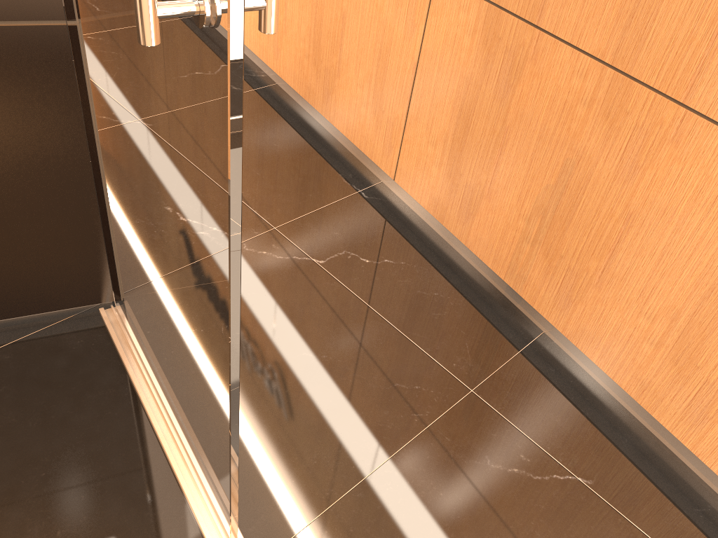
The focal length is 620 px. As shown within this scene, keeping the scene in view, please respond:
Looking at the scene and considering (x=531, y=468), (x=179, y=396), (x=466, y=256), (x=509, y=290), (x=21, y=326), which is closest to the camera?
(x=179, y=396)

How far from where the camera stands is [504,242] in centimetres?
216

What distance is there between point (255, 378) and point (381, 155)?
119cm

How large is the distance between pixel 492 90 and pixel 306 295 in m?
0.93

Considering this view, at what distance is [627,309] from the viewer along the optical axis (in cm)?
181

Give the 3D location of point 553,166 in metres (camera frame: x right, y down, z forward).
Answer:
(0.59, -0.31, 1.89)

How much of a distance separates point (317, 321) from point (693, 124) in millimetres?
1235

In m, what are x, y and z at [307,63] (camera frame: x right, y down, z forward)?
(-0.24, -0.98, 2.95)

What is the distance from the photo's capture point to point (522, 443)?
6.02 feet

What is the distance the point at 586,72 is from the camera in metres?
1.71

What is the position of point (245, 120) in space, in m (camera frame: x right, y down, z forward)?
(-0.56, -0.72, 3.04)

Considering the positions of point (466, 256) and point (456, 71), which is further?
point (466, 256)

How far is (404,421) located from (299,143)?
1584mm

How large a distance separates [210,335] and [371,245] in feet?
4.57

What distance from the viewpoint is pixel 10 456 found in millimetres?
1594

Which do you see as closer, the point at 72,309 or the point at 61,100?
the point at 61,100

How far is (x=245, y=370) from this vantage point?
190cm

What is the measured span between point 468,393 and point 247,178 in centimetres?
134

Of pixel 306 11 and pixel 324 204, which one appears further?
pixel 306 11

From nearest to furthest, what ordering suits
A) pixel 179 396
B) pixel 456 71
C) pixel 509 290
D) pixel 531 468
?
pixel 179 396, pixel 531 468, pixel 456 71, pixel 509 290

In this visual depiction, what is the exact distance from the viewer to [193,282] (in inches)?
43.0

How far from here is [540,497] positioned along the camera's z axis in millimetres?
1710

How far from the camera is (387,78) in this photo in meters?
2.46
